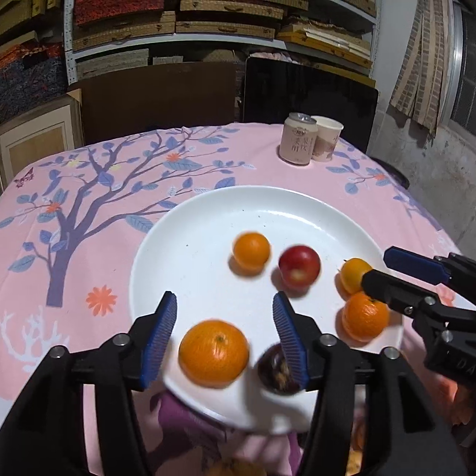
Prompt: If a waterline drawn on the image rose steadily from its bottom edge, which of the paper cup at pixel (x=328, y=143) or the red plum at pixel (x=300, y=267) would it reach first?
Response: the red plum

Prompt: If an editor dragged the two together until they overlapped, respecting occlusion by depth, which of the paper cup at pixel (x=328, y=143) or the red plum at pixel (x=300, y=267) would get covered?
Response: the paper cup

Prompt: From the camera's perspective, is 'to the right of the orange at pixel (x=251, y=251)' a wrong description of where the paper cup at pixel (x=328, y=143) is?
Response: no

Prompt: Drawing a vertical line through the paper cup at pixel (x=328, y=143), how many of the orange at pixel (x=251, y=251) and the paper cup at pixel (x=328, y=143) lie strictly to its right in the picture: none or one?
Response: none

